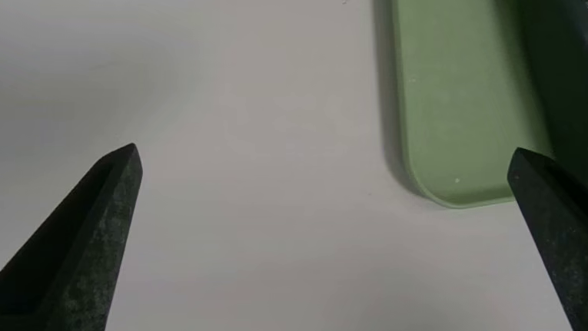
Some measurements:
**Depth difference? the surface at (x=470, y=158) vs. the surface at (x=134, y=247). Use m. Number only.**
0.040

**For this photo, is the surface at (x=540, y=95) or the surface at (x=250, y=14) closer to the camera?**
surface at (x=250, y=14)

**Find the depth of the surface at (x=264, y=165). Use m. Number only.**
0.261

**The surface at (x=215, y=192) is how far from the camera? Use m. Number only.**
0.255

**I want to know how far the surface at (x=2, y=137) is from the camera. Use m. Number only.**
0.230

